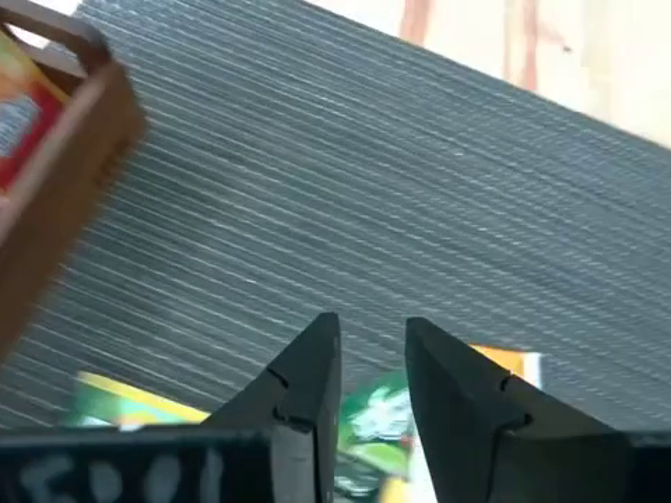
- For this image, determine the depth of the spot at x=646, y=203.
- ~10.9 in.
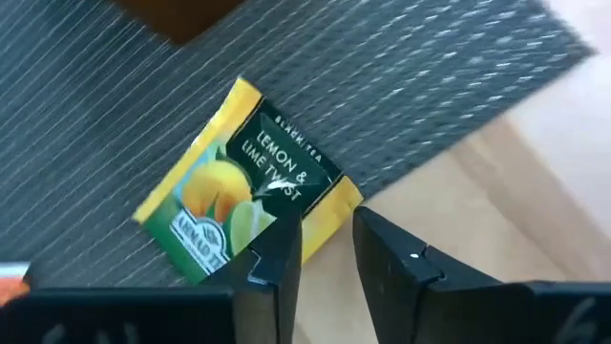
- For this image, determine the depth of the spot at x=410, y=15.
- ~4.4 in.
